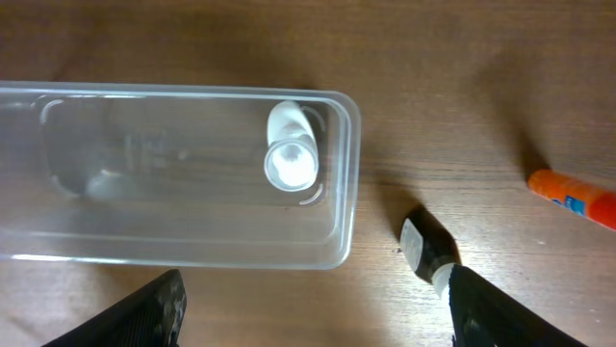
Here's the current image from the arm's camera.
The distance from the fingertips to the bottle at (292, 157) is 10.5 cm.
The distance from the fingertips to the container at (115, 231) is 33.0 cm.
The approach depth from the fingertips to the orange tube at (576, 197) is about 16.3 cm.
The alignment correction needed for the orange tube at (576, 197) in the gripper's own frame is 23.2 cm to the right and 5.8 cm down.
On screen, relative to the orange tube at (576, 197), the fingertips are lower.
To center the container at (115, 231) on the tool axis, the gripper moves 21.3 cm to the left and 13.2 cm down.
